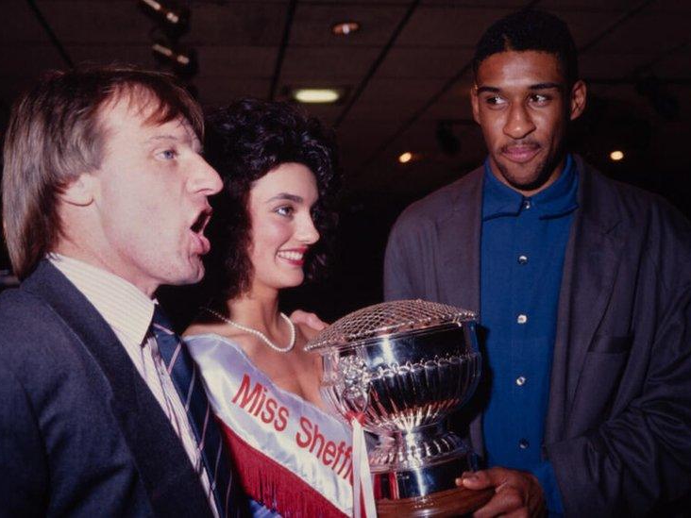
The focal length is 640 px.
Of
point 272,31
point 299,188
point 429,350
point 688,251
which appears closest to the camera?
point 429,350

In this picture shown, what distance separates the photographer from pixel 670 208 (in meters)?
1.61

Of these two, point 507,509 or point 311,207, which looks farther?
point 311,207

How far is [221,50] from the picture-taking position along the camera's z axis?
5.23 meters

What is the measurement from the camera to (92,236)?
121cm

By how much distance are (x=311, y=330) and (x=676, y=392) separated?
1099mm

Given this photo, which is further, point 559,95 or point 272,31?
point 272,31

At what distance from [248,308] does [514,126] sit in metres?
0.89

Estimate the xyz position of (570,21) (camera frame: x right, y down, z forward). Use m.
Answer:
(1.71, -1.81, 4.78)

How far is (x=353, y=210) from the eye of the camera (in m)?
14.8

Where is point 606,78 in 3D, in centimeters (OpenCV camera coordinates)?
(262, -181, 629)

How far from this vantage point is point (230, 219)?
1801 mm

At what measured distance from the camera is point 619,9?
4.62 m

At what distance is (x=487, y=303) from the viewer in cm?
165

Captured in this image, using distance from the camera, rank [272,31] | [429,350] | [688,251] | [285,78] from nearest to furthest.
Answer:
1. [429,350]
2. [688,251]
3. [272,31]
4. [285,78]

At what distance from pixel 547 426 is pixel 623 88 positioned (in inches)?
242

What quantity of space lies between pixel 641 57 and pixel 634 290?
4.98 metres

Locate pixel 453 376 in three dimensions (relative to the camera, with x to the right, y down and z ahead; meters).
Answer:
(0.21, 0.23, 1.22)

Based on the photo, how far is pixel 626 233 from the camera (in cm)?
154

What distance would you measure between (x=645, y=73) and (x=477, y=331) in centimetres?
558

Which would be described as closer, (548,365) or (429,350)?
(429,350)

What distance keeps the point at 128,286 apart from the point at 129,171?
216 millimetres

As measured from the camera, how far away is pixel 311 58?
5.46 m
